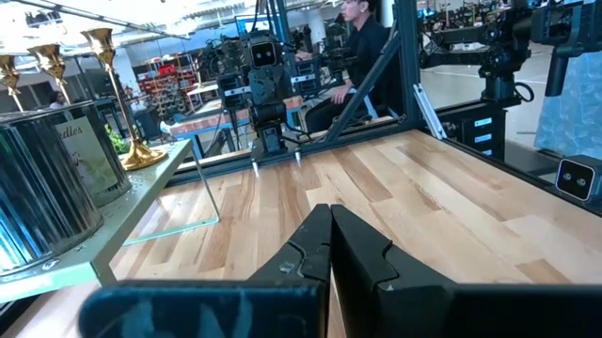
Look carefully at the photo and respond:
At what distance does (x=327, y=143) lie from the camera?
0.696m

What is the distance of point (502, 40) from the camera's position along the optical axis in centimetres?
72.0

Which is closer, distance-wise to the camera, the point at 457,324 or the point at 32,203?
the point at 457,324

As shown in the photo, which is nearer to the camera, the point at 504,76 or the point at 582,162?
the point at 582,162

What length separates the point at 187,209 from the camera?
0.533 meters

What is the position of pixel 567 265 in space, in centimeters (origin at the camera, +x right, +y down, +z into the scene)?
(23.6, 8.4, 26.9)

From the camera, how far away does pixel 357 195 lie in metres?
0.455

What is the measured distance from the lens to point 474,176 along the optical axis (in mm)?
434

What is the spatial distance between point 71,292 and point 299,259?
1.516 ft

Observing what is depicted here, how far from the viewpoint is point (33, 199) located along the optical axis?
0.677ft

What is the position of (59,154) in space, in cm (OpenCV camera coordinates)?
(-18.1, -1.3, 22.5)

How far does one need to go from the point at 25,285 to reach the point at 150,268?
200 mm

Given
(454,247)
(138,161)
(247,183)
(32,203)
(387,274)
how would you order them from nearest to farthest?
1. (387,274)
2. (32,203)
3. (454,247)
4. (138,161)
5. (247,183)

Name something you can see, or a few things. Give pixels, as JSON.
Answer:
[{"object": "pale label", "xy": [84, 149]}, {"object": "person", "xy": [362, 47]}]

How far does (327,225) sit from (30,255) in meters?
0.232

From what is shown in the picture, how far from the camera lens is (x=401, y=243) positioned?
0.341 meters

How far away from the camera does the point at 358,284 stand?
0.069m

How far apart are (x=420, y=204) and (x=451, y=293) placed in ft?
1.294
